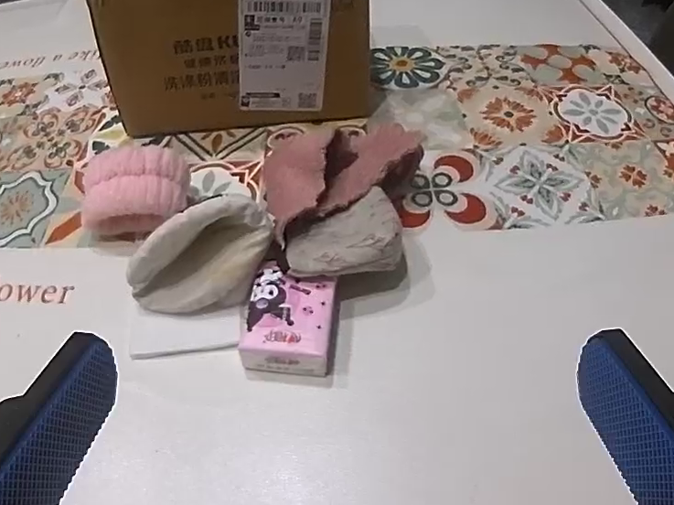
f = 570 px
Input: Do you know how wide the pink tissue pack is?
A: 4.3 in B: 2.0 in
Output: B: 2.0 in
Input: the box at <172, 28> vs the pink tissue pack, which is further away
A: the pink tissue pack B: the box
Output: B: the box
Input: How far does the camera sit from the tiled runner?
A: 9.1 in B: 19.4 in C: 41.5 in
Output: B: 19.4 in
